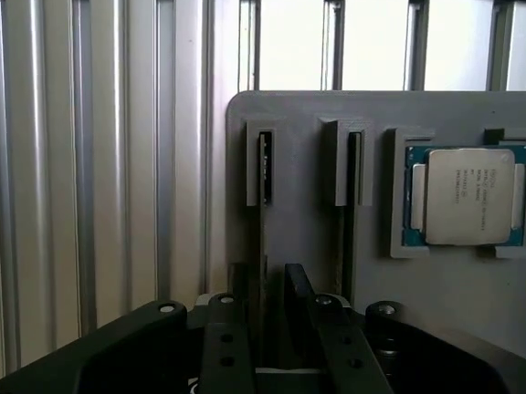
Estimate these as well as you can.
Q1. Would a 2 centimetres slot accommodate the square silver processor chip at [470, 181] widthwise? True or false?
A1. False.

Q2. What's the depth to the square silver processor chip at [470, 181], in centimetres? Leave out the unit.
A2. 15.4

